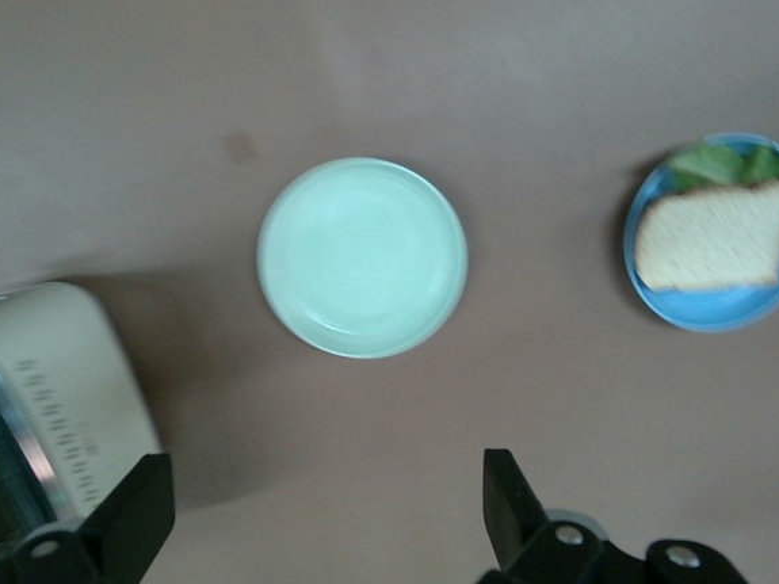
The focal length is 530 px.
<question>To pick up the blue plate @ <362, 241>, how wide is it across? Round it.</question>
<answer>21cm</answer>
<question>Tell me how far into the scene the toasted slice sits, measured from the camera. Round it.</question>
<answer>That's 51cm.</answer>
